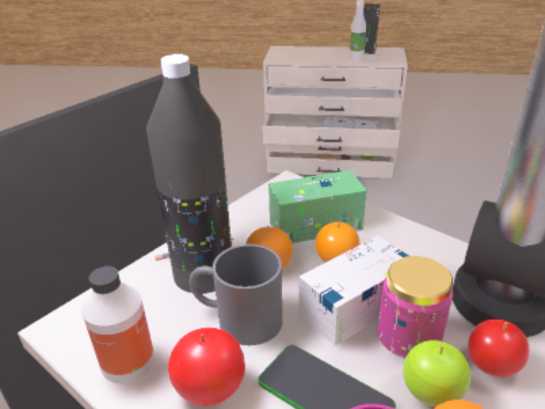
<question>please estimate depth for the phone seen at <316, 386>
(in mm)</question>
<answer>576 millimeters</answer>
<question>Could you estimate how far the jar seen at <414, 304> is from the camera (mm)?</question>
<answer>565 millimeters</answer>
<question>Need the closer of pixel <492, 172> and the bottle seen at <189, 175> to the camera.</question>
<answer>The bottle seen at <189, 175></answer>
<question>In terms of distance from the camera, by what margin does pixel <328, 230> exceed the mug seen at <246, 305> (mm)?</question>
<answer>136 millimeters</answer>
<question>Next, the distance between the mug seen at <246, 305> and the phone seen at <316, 386>. (in mm)</question>
<answer>120 millimeters</answer>
